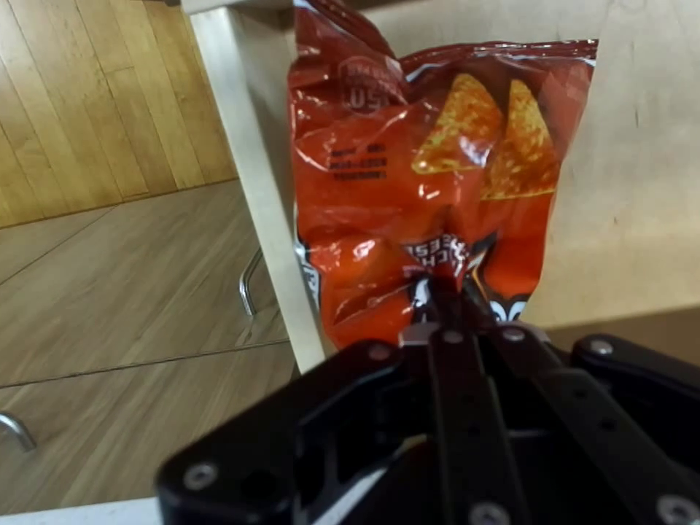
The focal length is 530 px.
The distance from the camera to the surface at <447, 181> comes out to 14.5 centimeters.
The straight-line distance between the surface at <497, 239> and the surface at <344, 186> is 4.9 centimeters.
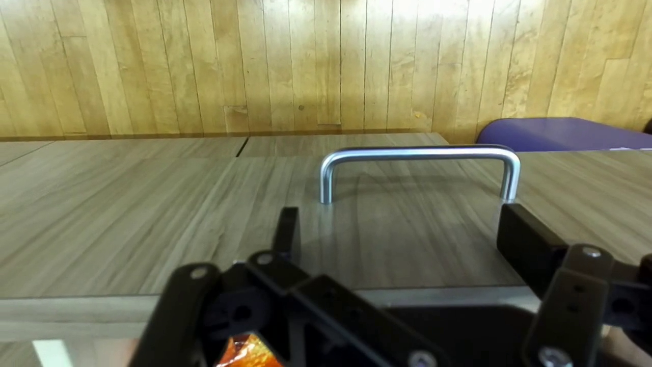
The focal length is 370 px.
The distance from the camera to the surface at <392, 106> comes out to 88.9 centimeters.
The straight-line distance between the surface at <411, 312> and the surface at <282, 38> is 82.6 centimeters.
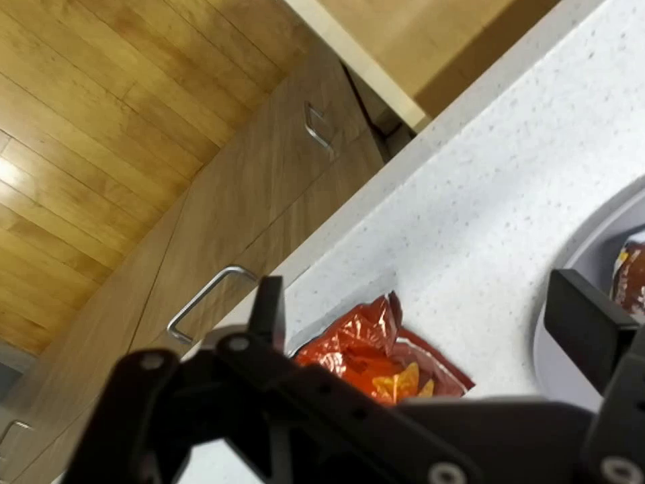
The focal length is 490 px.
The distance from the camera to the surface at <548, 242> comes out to 30.2 centimeters.
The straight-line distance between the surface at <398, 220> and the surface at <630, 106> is 13.5 centimeters.
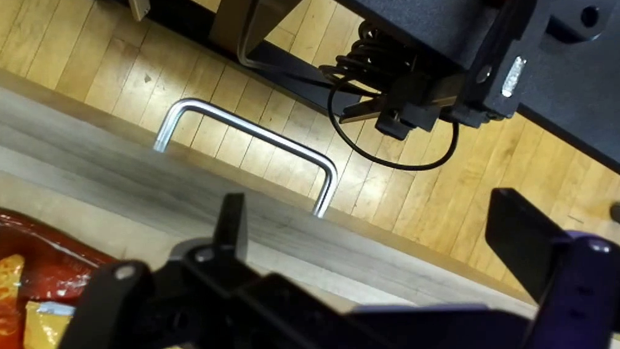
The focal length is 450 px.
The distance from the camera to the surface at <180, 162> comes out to 17.9 centimeters.
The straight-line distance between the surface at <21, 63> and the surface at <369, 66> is 80.9 centimeters.
